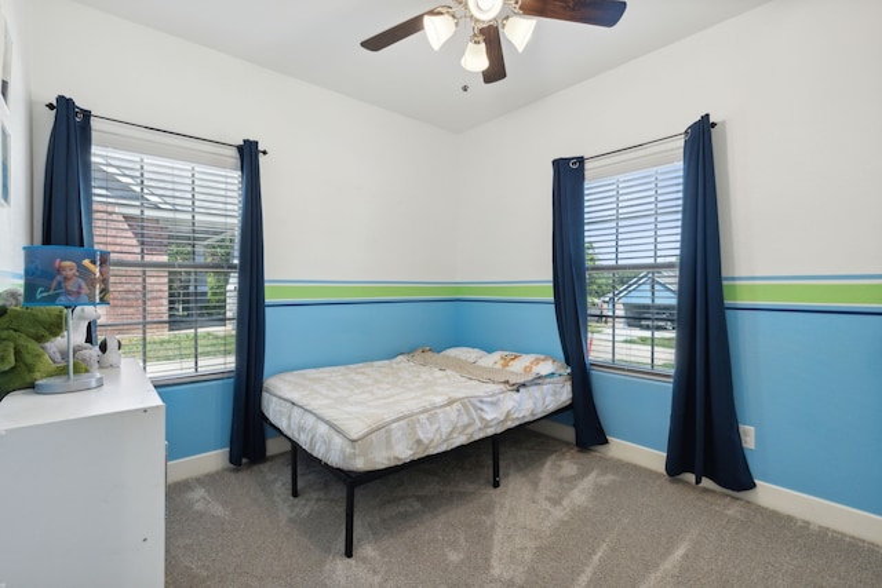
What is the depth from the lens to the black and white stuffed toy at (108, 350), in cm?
179.0
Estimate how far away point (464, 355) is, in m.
3.383
